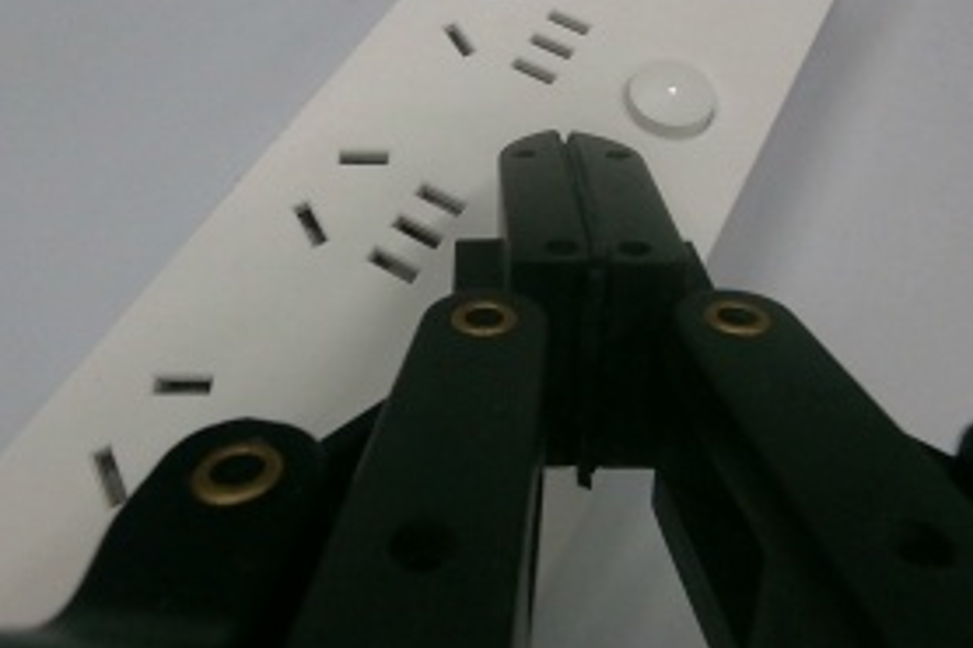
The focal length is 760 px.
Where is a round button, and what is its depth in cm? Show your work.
Position in the image: (666, 92)
Opposite edges: (628, 99), (715, 99)
Size in the image = 715 - 628 = 87 px
Physical size ≈ 1.5 cm
Distance from the camera = focal length × physical size / size in the image = 760 × 1.5 / 87 = 13.1 cm
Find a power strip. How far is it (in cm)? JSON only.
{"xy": [610, 15], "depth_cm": 13.7}
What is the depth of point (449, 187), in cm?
11.9
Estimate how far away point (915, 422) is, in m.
0.133
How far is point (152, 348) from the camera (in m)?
0.106
